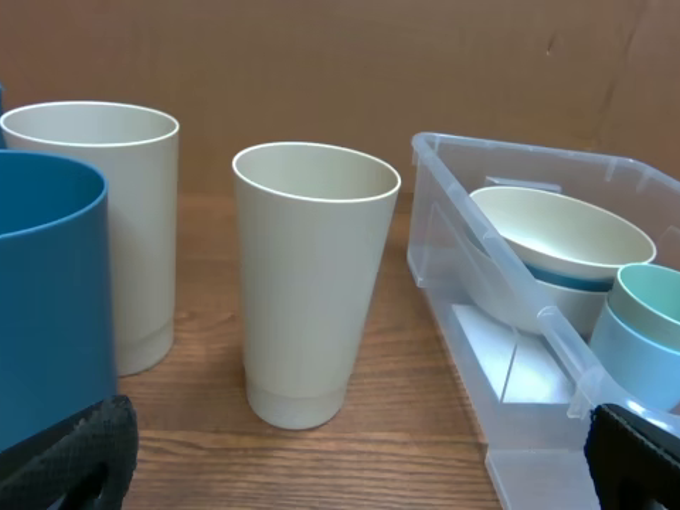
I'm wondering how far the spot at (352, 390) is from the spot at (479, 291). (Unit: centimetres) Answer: It comes to 11.7 centimetres.
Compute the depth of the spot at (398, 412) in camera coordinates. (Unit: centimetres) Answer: Depth: 32.3 centimetres.
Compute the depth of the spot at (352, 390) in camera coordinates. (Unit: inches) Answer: Estimated at 13.3 inches.
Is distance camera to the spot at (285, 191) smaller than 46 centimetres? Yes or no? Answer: yes
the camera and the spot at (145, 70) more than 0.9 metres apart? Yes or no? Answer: no
